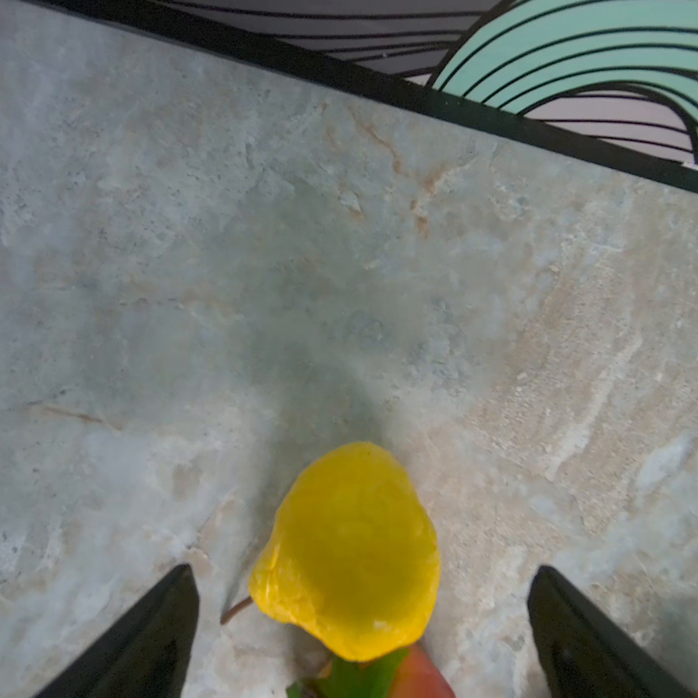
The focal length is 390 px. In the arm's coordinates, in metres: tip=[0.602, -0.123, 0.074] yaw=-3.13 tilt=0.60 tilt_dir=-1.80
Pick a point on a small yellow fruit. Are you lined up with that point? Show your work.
Small yellow fruit: at (348, 550)
Going straight down, the gripper lands at: (353, 571)
Gap right in the image ≈ -0.001 m
Gap up in the image ≈ 0.005 m
Image right, in the arm's axes = (cos(yaw), sin(yaw)) = (cos(-3.13), sin(-3.13)) = (-1.000, -0.012)
Image up, in the arm's axes = (-sin(yaw), cos(yaw)) = (0.012, -1.000)
Move = gap right × image right + gap up × image up = -0.001 × (-1.000, -0.012) + 0.005 × (0.012, -1.000) = (0.001, -0.005) m
Target = tip + move = (0.602, -0.123) + (0.001, -0.005) = (0.603, -0.128) m
Length of the move = √(0.001² + (-0.005)²) = 0.005 m
Lined up (within 0.02 m)? 0.005 < 0.02, so yes
